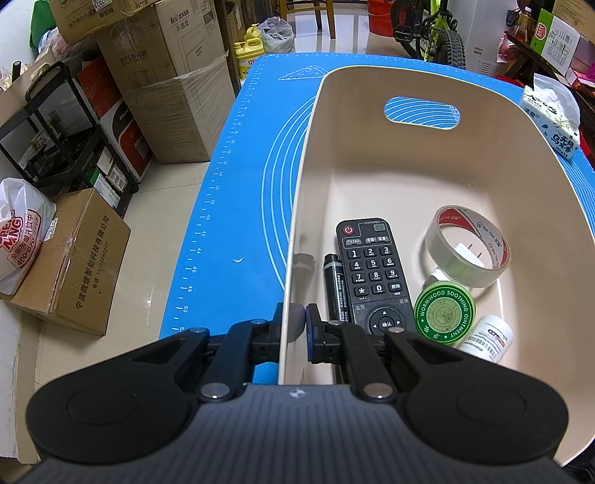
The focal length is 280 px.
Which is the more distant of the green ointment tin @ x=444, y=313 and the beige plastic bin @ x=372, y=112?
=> The beige plastic bin.
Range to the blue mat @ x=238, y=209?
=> 27.6 centimetres.
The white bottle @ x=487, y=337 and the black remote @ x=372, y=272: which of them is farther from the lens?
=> The black remote.
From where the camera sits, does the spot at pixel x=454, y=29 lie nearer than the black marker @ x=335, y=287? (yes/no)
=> No.
